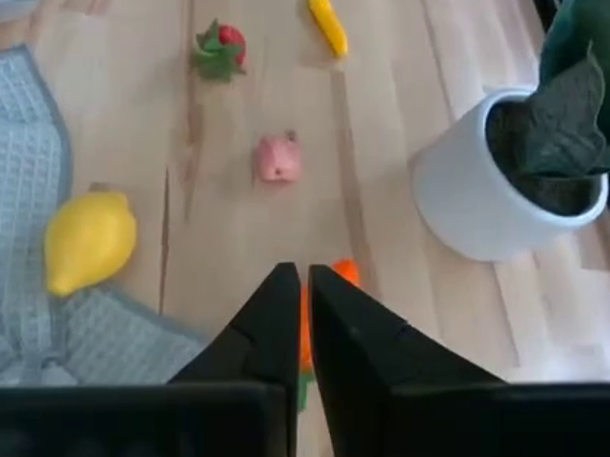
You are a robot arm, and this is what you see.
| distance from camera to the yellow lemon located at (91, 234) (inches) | 9.0 |
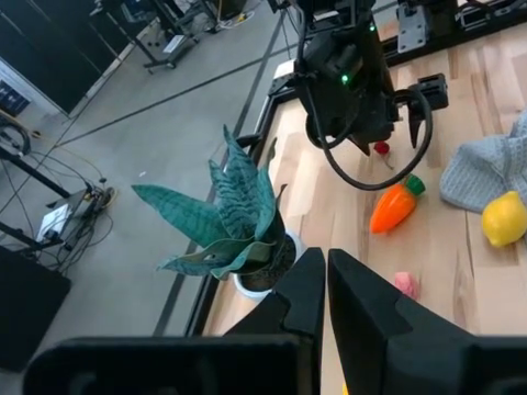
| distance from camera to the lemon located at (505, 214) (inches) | 14.4 |
